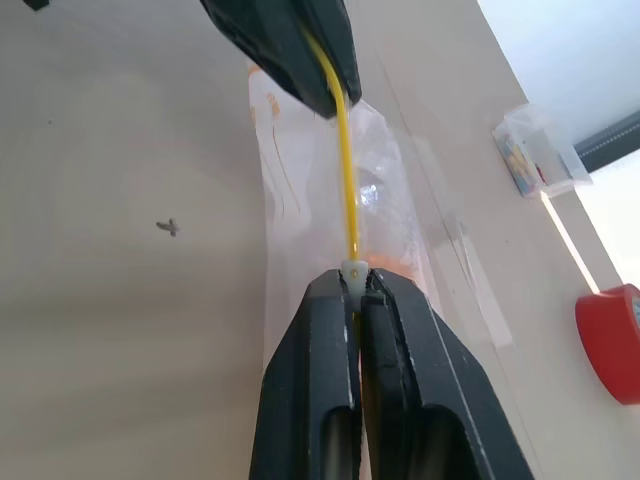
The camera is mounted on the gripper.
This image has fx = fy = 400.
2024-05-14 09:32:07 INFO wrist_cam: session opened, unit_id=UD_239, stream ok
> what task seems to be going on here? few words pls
handling a thin yellow cable
> How far is the surface at (523,118) away from the surface at (357,306) (metres)?
Around 0.45 metres.
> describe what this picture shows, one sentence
Dark gripper jaws hold a thin yellow cable with a small white piece on it above a pale table, with a clear plastic bag underneath and a small clear container and a red roll off to the right.
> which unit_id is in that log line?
The unit_id is UD_239.
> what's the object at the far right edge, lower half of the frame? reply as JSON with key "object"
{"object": "red roll, looks like tape"}
> camera-to-point at pixel (352,271) minus camera-to-surface at (321,324) (metres)?
Roughly 0.02 metres farther from the camera.
